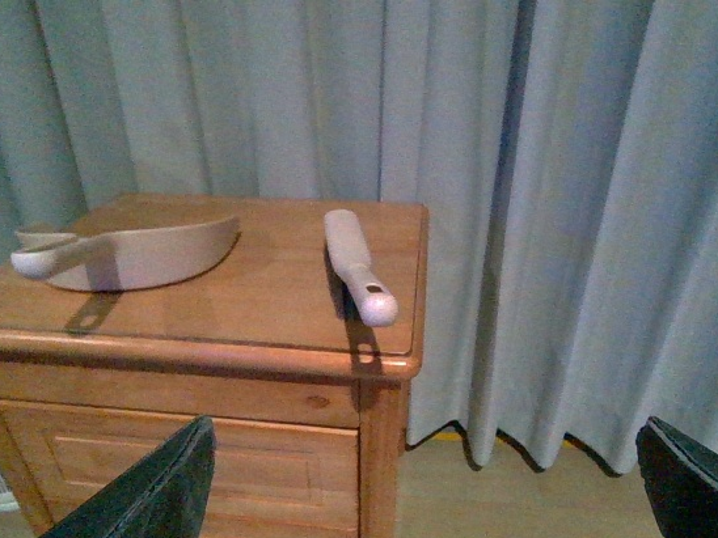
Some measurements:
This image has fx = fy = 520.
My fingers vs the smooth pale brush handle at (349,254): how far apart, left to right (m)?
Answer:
0.04 metres to the left to line up with the smooth pale brush handle at (349,254).
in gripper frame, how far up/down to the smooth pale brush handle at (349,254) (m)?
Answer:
For the arm to point straight at the smooth pale brush handle at (349,254), its up/down shift in the end effector's frame is 0.11 metres down.
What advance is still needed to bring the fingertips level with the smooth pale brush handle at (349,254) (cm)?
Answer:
About 35 centimetres.
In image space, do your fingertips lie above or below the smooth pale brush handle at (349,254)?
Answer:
The fingertips appear below the smooth pale brush handle at (349,254) in the shot.
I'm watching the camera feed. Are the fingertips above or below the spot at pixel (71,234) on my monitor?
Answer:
In the picture, the fingertips are below the spot at pixel (71,234).
